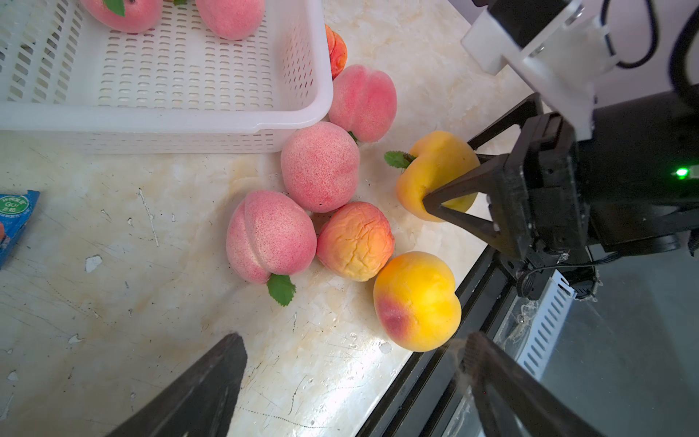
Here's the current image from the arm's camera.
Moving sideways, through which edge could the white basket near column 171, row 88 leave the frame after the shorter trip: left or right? left
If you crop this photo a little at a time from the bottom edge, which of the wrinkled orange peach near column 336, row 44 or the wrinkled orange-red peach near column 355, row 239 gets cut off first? the wrinkled orange-red peach
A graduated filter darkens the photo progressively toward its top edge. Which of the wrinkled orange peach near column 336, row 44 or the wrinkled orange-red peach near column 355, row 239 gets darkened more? the wrinkled orange peach
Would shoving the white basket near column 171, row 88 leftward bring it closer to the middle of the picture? no
